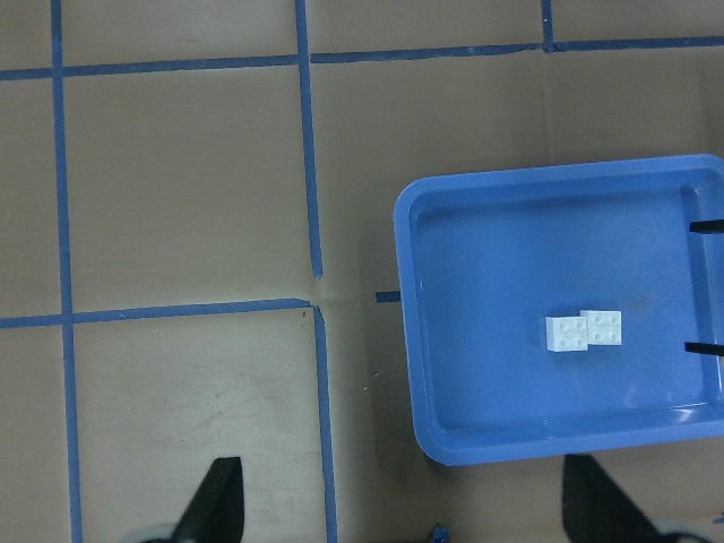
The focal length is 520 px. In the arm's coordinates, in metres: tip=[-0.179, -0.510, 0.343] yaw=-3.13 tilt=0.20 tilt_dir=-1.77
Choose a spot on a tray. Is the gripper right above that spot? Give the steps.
Tray: at (503, 251)
Where the gripper would land: (366, 362)
Error right in the picture ≈ 0.136 m
Error up in the picture ≈ 0.105 m
Picture right, in the arm's axes = (cos(yaw), sin(yaw)) = (cos(-3.13), sin(-3.13)) = (-1.000, -0.012)
Picture up, in the arm's axes = (-sin(yaw), cos(yaw)) = (0.012, -1.000)
Move = error right × picture right + error up × picture up = 0.136 × (-1.000, -0.012) + 0.105 × (0.012, -1.000) = (-0.135, -0.107) m
Target = tip + move = (-0.179, -0.510) + (-0.135, -0.107) = (-0.314, -0.617) m
Length of the move = √((-0.135)² + (-0.107)²) = 0.172 m
Lined up (within 0.02 m)? 0.172 ≥ 0.02, so no
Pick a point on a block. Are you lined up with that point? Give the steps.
Block: at (567, 334)
Where the gripper would land: (366, 362)
Error right in the picture ≈ 0.188 m
Error up in the picture ≈ 0.025 m
Picture right, in the arm's axes = (cos(yaw), sin(yaw)) = (cos(-3.13), sin(-3.13)) = (-1.000, -0.012)
Picture up, in the arm's axes = (-sin(yaw), cos(yaw)) = (0.012, -1.000)
Move = error right × picture right + error up × picture up = 0.188 × (-1.000, -0.012) + 0.025 × (0.012, -1.000) = (-0.188, -0.027) m
Target = tip + move = (-0.179, -0.510) + (-0.188, -0.027) = (-0.367, -0.537) m
Length of the move = √((-0.188)² + (-0.027)²) = 0.190 m
Lined up (within 0.02 m)? 0.190 ≥ 0.02, so no
